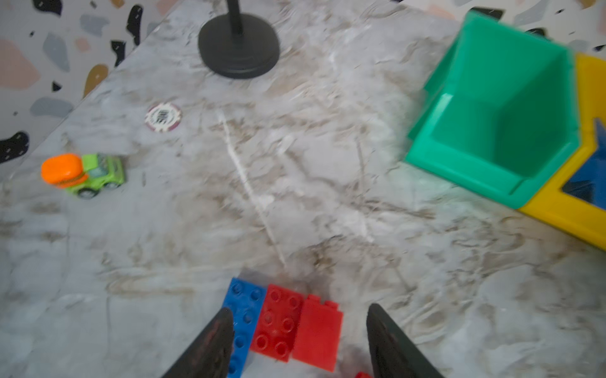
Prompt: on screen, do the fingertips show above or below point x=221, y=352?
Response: The fingertips appear above point x=221, y=352 in the camera image.

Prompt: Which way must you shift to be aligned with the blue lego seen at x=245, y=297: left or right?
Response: Confirmed: left.

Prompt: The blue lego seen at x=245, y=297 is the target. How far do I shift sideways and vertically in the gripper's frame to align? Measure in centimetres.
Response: It's 4.5 cm left and 6.2 cm down in the gripper's frame.

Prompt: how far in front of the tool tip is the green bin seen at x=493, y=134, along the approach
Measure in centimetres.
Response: About 22.0 cm, forward only.

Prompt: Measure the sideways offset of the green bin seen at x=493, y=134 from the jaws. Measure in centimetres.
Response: It's 25.5 cm right.

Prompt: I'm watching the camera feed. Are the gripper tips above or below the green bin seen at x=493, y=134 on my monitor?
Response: The gripper tips appear below the green bin seen at x=493, y=134 in the image.

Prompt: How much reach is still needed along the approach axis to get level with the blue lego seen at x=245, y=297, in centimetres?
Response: I'd say 6.0 cm.

